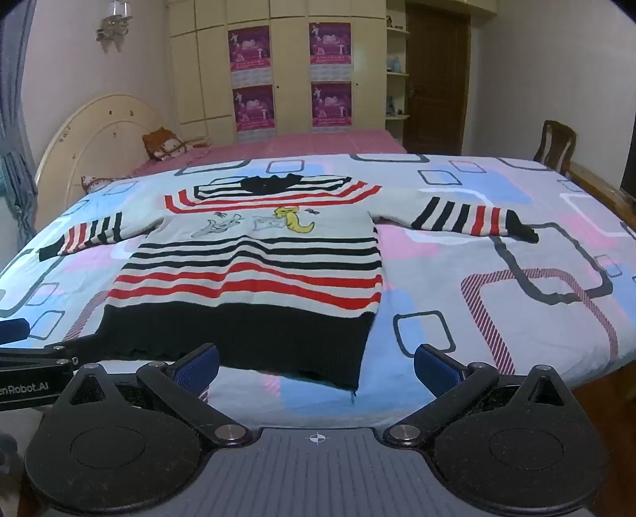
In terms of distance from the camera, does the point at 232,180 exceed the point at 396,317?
Yes.
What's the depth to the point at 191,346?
About 31.5 centimetres.
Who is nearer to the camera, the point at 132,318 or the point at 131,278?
The point at 132,318.
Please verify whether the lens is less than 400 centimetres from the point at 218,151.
Yes.
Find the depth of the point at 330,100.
About 259.3 centimetres.
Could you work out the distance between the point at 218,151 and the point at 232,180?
About 173.6 centimetres.
